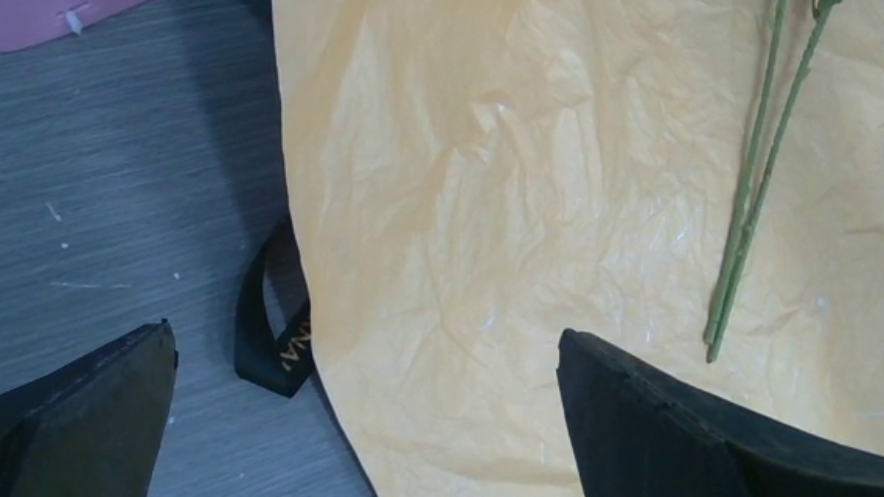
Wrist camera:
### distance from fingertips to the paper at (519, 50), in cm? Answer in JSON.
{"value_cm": 27.7}

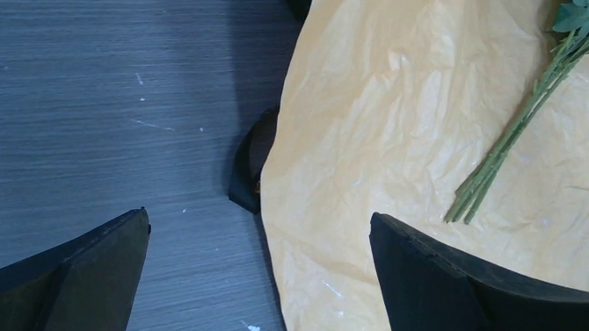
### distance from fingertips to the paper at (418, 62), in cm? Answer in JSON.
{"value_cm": 27.7}

